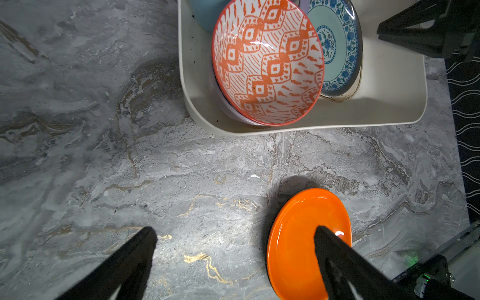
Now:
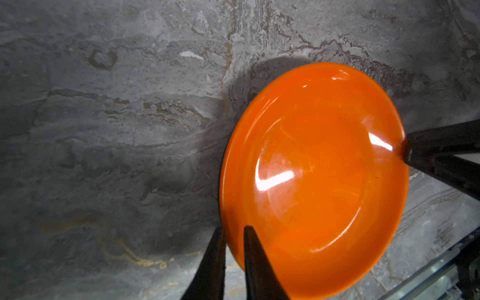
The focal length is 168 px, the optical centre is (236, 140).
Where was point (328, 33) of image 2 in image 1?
[316, 163]
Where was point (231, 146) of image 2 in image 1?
[274, 226]
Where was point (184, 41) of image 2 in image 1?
[253, 170]
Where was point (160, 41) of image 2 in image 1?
[243, 170]
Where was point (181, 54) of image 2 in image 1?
[251, 176]
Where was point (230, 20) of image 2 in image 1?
[273, 159]
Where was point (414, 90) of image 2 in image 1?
[360, 190]
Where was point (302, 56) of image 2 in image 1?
[303, 175]
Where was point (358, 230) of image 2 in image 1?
hidden
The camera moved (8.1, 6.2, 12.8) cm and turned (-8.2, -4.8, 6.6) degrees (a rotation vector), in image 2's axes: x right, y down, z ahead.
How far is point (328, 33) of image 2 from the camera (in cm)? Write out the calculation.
In image 1: (316, 163)
Lens distortion: small, but non-square pixels can throw off triangulation
Estimated depth: about 13.9 cm
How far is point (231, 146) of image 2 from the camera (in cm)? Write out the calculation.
In image 1: (274, 226)
Lens distortion: small, but non-square pixels can throw off triangulation
Estimated depth: about 9.6 cm
